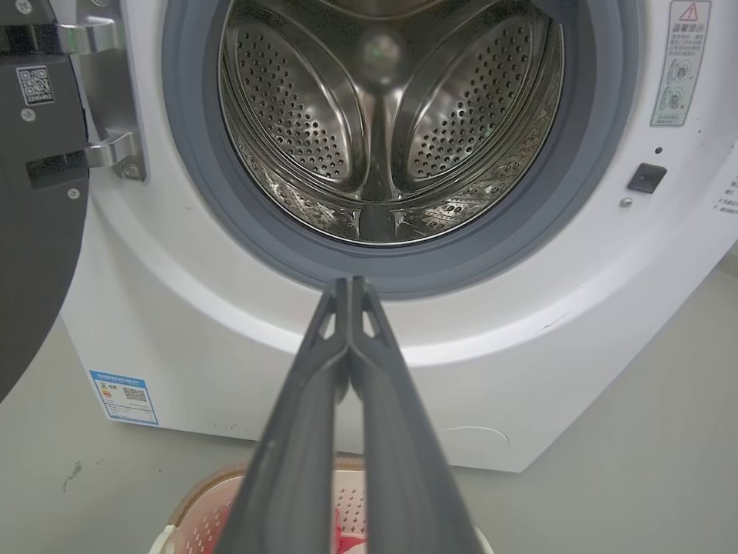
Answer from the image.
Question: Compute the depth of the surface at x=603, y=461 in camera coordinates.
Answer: 64.5 centimeters

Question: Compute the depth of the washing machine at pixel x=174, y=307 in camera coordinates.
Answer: 37.2 centimeters

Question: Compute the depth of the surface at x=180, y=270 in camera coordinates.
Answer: 36.5 centimeters

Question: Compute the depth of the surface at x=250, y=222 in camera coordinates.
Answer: 33.7 centimeters

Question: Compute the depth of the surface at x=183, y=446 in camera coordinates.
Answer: 53.2 centimeters

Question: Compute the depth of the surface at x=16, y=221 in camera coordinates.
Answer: 22.7 centimeters

